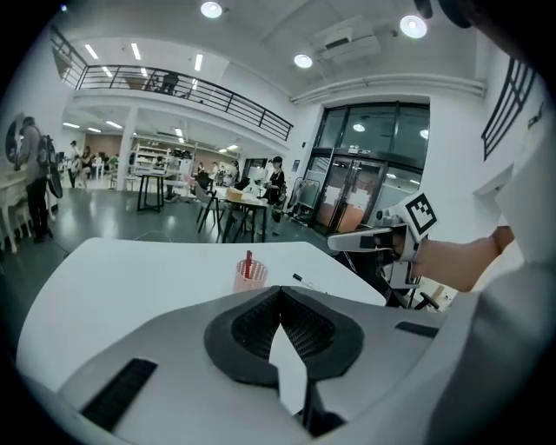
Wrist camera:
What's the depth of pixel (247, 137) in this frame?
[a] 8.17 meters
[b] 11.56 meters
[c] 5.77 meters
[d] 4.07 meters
d
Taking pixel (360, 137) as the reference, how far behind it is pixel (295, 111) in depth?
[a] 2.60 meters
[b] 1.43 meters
b
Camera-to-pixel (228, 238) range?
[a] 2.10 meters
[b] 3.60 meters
a
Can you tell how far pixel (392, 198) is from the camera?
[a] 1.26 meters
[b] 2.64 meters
b
